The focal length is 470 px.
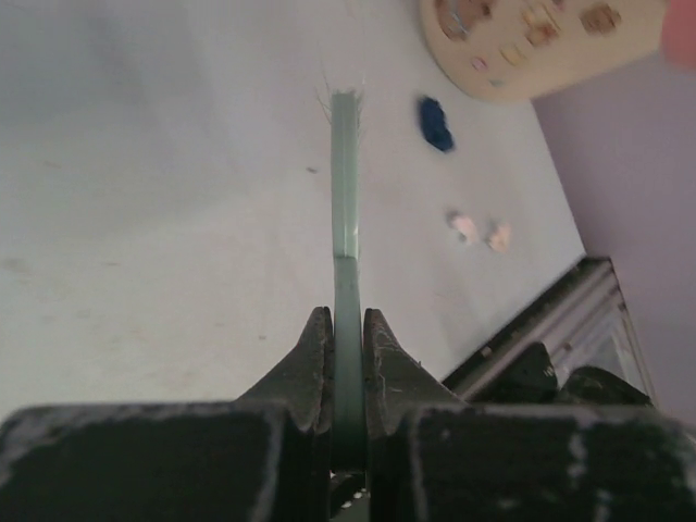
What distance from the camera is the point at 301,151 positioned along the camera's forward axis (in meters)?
0.424

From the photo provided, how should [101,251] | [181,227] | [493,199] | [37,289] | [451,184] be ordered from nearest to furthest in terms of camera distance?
1. [37,289]
2. [101,251]
3. [181,227]
4. [451,184]
5. [493,199]

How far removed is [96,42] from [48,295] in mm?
184

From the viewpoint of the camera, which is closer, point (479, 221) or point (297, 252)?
point (297, 252)

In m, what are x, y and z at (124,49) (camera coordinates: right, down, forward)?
(-0.167, -0.158, 0.351)

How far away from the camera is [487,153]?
22.11 inches

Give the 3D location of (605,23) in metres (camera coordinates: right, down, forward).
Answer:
(0.219, -0.202, 0.389)

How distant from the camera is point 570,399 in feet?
1.405

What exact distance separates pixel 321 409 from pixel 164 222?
31.6 centimetres

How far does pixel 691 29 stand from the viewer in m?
0.187

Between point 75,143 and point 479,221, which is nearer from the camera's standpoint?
point 75,143

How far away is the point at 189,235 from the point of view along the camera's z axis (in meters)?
0.364

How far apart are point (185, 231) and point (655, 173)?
576 mm

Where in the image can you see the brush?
(344, 196)

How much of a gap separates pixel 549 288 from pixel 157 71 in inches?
20.63

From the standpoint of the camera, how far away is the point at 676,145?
0.558 metres

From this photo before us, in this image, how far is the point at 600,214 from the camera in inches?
26.27

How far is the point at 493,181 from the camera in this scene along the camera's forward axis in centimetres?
56.2
